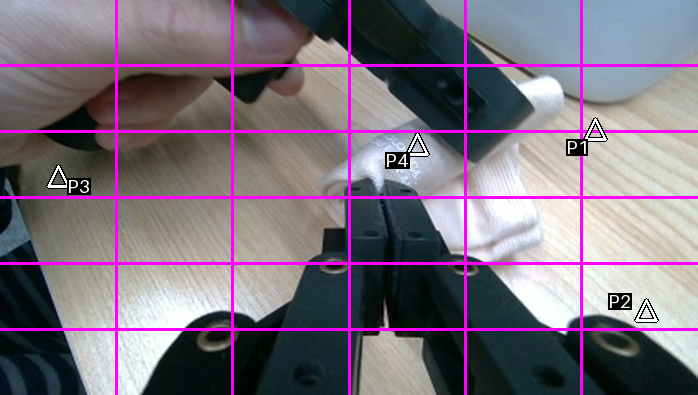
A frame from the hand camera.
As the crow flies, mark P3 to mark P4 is sixteen centimetres.
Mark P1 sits seventeen centimetres from the camera.
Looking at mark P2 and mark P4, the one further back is mark P2.
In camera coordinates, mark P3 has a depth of sixteen centimetres.
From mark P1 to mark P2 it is eight centimetres.
